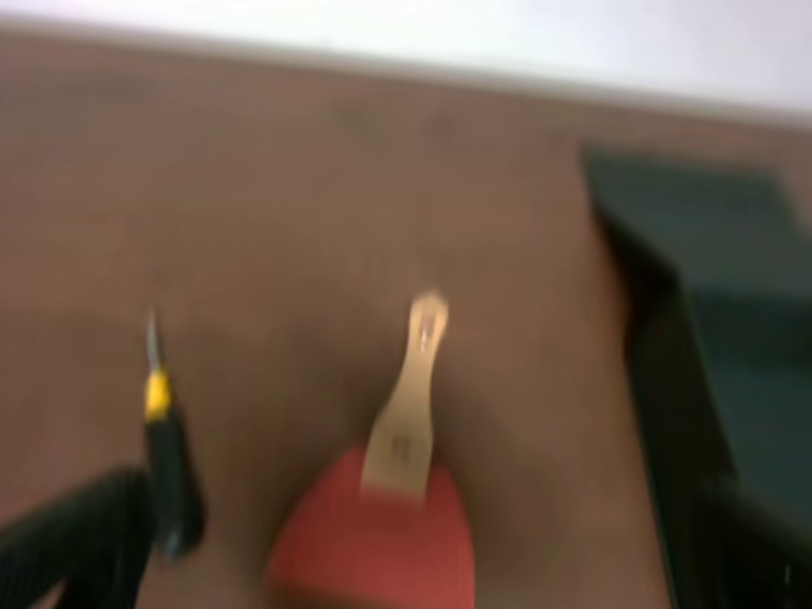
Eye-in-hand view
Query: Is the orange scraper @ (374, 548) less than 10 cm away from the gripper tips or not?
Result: no
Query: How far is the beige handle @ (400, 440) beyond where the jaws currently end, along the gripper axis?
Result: 0.164 m along the approach axis.
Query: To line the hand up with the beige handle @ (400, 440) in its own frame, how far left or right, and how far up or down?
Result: It's 0.013 m to the left and 0.124 m down in the gripper's frame.
